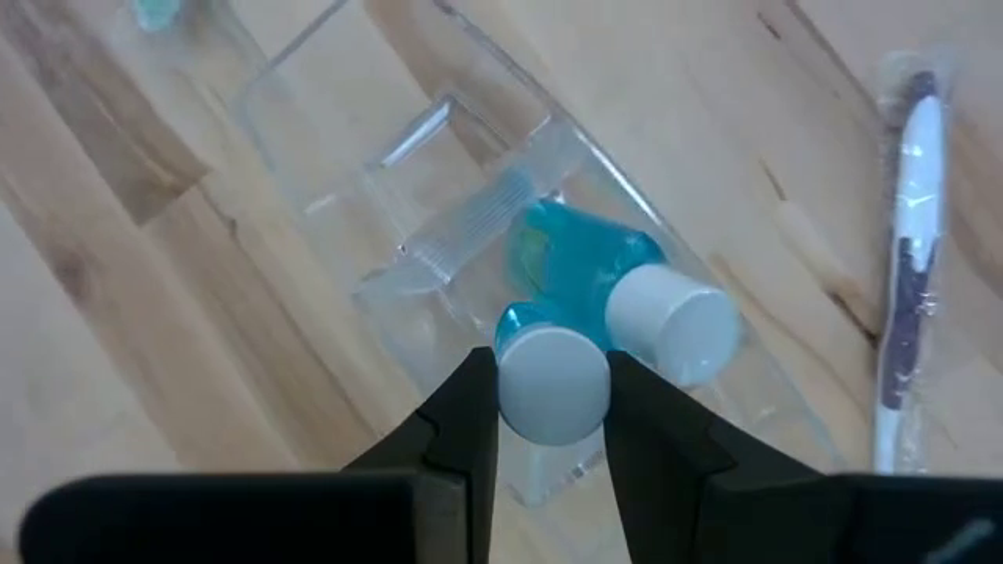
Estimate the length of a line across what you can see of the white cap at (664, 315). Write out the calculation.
Real span ≈ 3.0 cm
Edges: (616, 284), (730, 358)
Span in the image = √((730 − 616)² + (358 − 284)²) = 136 px
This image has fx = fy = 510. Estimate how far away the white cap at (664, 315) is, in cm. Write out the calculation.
Distance = focal length × real span / span in the image = 510 × 3.0 / 136 = 11.2 cm
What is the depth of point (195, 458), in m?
0.213
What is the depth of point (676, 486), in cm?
6.6
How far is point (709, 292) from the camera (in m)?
0.108
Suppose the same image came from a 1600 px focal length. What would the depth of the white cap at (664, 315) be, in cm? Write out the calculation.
Distance = focal length × real span / span in the image = 1600 × 3.0 / 136 = 35.3 cm
